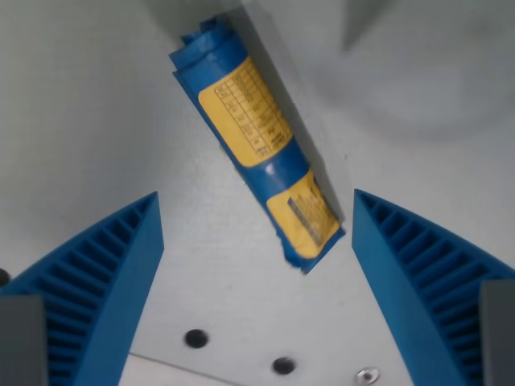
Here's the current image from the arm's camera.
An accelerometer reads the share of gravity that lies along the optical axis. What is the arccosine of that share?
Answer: 26°
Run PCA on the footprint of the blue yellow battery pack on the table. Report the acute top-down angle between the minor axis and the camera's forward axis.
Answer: 62°
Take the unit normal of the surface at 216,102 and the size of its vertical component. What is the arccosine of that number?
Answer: 20°
